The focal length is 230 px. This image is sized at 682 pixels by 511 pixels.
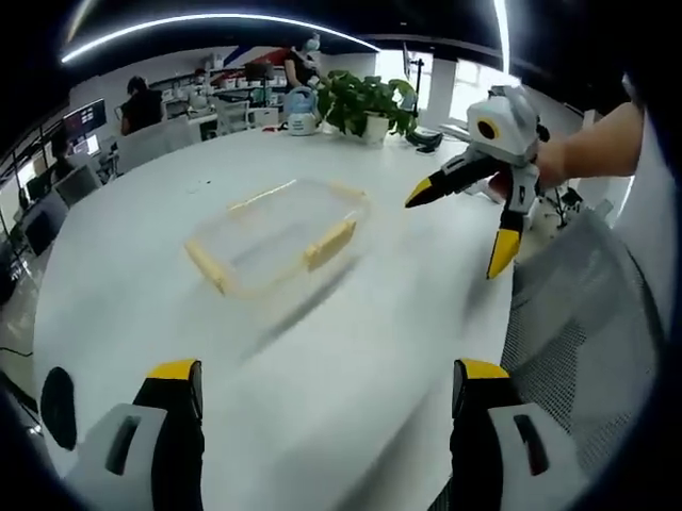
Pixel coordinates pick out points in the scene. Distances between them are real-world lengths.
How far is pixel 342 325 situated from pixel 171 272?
218mm

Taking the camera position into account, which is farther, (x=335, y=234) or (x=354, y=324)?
(x=354, y=324)

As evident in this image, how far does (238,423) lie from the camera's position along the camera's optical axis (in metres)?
0.122

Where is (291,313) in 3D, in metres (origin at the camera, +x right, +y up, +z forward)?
(-0.042, -0.052, 0.204)

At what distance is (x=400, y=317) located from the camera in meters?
0.209

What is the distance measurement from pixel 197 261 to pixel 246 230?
0.152 metres

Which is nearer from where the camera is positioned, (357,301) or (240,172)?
(357,301)

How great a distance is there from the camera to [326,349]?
180 mm

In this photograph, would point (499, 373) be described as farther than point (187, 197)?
No

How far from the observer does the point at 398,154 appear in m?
0.675

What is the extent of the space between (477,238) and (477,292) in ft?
0.448

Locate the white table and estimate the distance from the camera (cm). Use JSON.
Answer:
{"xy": [351, 350], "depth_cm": 18.1}

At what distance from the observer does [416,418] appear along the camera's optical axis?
13.4 centimetres

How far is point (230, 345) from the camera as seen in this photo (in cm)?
17.1

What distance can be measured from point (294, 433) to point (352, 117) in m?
0.822

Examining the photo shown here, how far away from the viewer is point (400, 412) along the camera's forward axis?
0.456ft

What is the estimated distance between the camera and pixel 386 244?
0.296m

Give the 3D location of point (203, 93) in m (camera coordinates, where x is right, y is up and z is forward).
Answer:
(-2.584, 3.188, 2.892)
